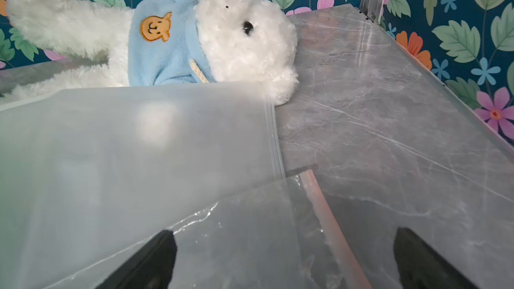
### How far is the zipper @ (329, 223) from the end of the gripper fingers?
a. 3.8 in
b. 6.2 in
a.

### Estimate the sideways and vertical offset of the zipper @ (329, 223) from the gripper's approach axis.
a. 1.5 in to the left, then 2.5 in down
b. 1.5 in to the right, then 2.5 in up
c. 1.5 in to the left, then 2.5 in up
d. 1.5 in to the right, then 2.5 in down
d.

